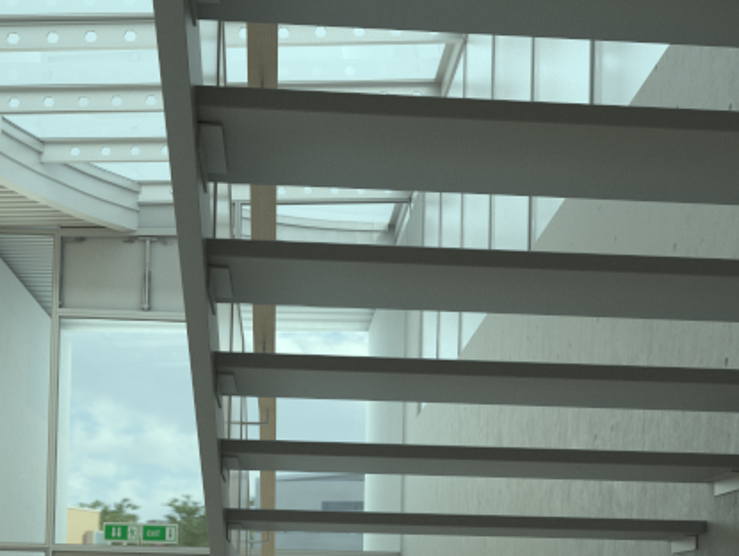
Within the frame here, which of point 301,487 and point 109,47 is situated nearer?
point 109,47

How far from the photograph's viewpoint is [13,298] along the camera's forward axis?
56.4ft

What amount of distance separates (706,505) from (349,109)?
237cm

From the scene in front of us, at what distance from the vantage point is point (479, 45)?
461 inches

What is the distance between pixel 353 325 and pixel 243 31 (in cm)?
514

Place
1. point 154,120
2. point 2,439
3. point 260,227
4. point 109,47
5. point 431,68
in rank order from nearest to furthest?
point 260,227 → point 109,47 → point 431,68 → point 154,120 → point 2,439

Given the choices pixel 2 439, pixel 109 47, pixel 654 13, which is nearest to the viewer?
pixel 654 13

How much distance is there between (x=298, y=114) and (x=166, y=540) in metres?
14.3

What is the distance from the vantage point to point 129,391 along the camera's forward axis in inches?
671

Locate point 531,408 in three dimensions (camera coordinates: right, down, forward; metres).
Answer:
(0.88, 0.71, 8.23)

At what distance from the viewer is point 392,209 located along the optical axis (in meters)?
17.7

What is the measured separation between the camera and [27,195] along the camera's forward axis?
15.6 metres

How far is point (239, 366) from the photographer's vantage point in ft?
12.3

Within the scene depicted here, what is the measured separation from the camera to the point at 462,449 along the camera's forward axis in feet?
13.9

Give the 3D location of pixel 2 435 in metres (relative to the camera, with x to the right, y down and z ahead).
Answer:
(-4.07, 1.76, 16.85)

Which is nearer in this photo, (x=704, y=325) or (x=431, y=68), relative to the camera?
(x=704, y=325)

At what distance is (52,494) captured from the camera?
54.8ft

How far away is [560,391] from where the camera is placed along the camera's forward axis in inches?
157

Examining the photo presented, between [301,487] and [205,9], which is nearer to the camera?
[205,9]

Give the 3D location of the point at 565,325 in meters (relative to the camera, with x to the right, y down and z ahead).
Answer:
(0.94, 0.24, 7.37)

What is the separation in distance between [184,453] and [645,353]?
11772 mm

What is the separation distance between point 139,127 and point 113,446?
363cm

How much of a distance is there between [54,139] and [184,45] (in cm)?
1345
